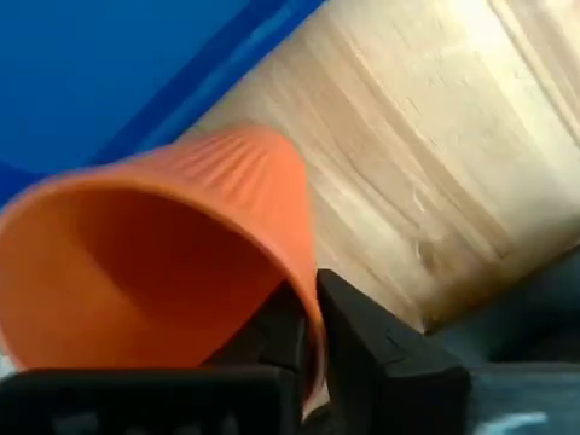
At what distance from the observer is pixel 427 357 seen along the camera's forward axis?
2.43 inches

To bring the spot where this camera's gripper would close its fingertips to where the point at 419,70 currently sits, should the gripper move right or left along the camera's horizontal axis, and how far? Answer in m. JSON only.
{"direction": "right", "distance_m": 0.050}

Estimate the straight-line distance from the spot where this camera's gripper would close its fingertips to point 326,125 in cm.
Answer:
9.8

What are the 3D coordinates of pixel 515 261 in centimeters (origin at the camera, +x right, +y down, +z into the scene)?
(11.6, 2.3, 20.6)

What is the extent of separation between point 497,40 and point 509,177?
6.2cm

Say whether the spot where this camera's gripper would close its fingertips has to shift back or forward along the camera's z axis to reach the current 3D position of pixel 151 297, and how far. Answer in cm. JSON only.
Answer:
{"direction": "forward", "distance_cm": 2.7}

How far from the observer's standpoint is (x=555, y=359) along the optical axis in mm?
173

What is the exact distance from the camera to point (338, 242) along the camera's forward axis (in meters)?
0.21

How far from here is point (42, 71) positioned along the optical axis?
18.2cm

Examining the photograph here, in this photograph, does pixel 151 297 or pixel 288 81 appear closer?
pixel 151 297

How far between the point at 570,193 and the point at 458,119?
0.220 ft

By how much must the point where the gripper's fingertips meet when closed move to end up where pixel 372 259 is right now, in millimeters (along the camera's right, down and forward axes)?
(37, 4, 102)

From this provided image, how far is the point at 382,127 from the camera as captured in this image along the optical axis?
7.27 inches

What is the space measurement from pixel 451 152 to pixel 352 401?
14.7 centimetres

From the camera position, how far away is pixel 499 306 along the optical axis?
20.1 cm

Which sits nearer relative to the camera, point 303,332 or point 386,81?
point 303,332

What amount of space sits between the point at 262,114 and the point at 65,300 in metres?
0.12

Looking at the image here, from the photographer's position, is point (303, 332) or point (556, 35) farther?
point (556, 35)

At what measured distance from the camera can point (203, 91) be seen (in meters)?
0.17

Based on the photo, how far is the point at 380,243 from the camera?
20.8cm

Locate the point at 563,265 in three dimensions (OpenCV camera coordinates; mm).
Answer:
(130, 23, 190)

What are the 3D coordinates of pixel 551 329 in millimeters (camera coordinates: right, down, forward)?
(132, 57, 202)

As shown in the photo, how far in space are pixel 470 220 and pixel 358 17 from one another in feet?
0.36

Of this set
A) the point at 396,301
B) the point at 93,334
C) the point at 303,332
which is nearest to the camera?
the point at 303,332

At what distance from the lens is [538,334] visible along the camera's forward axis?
204 millimetres

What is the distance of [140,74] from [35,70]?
5.2cm

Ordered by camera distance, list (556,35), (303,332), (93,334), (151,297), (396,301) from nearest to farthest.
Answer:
(303,332) < (93,334) < (151,297) < (556,35) < (396,301)
